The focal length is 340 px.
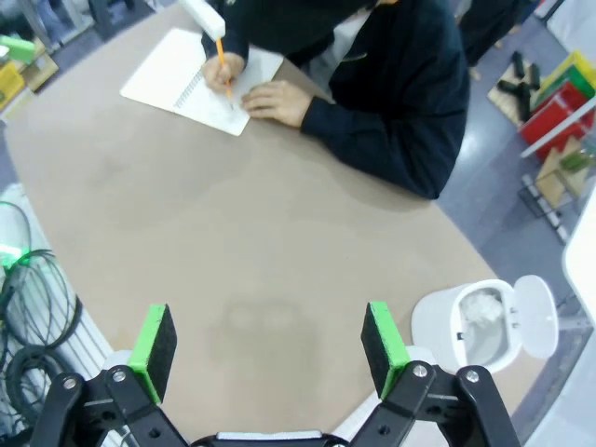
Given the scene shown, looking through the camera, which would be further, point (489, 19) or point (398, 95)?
point (489, 19)

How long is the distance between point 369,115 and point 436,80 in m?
0.134

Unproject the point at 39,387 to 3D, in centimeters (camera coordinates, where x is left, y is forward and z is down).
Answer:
(58.3, 54.3, 35.1)

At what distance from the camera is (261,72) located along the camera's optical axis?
629 mm

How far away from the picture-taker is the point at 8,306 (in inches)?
22.70

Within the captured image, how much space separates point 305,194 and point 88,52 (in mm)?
1973

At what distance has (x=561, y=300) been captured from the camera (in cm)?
154.3

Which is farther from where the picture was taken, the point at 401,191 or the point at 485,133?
the point at 485,133

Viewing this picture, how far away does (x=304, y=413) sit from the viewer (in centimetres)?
48.3

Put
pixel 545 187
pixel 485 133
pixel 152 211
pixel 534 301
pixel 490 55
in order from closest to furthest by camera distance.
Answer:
pixel 534 301 → pixel 152 211 → pixel 545 187 → pixel 485 133 → pixel 490 55

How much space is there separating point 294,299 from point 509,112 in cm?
206.9

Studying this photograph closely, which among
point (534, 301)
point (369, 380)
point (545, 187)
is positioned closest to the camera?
point (534, 301)

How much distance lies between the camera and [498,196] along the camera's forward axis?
5.431 feet

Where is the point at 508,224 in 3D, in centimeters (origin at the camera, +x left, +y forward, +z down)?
(-115.8, 162.1, -3.8)

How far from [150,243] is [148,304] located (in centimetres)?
10.0

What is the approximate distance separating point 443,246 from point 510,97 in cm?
195.3

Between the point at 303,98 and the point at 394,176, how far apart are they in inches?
8.26

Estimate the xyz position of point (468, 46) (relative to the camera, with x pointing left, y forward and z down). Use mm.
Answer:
(-966, 1551, -1053)

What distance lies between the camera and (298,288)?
0.533 m

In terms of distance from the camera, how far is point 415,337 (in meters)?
0.514

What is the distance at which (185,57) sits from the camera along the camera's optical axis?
62.4 cm

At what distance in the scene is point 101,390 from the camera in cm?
8.3

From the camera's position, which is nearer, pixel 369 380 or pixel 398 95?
pixel 369 380
